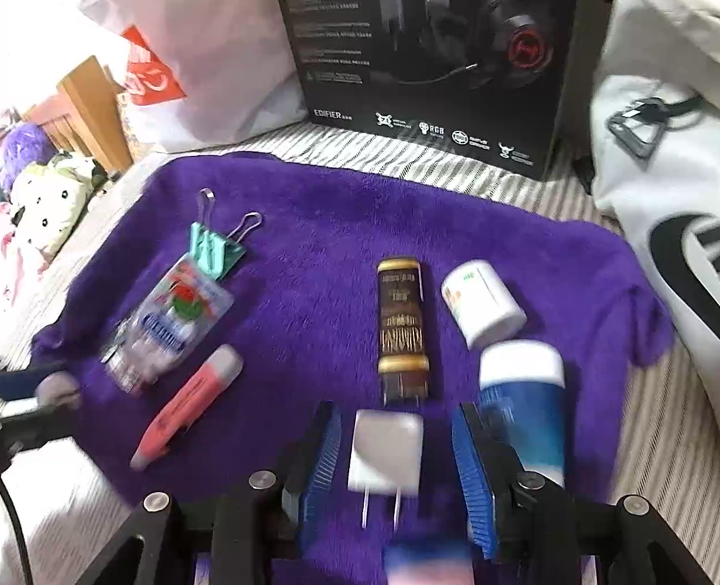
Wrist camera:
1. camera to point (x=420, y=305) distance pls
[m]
Its depth is about 0.173 m.
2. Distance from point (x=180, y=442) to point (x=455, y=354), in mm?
153 mm
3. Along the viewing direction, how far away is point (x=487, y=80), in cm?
18.9 cm.
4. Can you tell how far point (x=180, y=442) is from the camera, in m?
Roughly 0.165 m from the viewpoint.
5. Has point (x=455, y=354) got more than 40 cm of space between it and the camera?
No.
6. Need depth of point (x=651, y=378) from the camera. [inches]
About 5.6 in from the camera.
